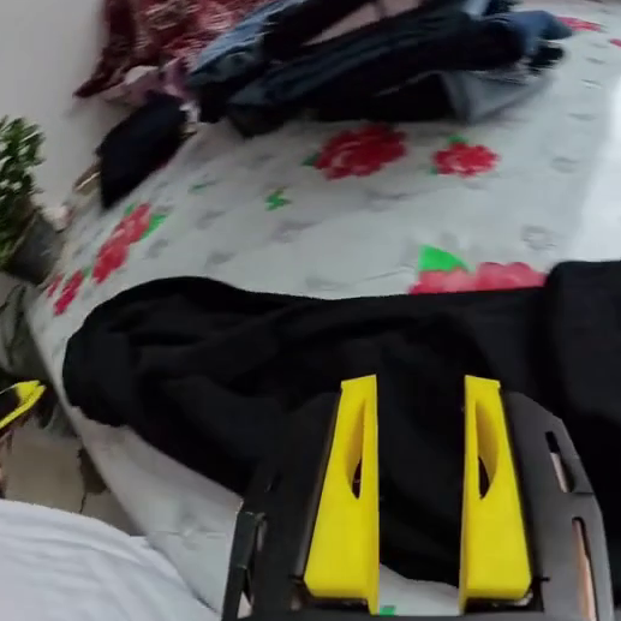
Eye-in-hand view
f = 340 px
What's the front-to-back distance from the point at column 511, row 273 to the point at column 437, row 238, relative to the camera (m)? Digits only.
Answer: 0.058
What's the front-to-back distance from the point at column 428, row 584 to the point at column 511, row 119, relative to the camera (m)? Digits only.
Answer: 0.218
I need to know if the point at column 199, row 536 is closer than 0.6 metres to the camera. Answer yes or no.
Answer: yes
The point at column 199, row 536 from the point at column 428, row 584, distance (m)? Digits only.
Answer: 0.232
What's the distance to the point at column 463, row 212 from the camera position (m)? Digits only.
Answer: 0.349
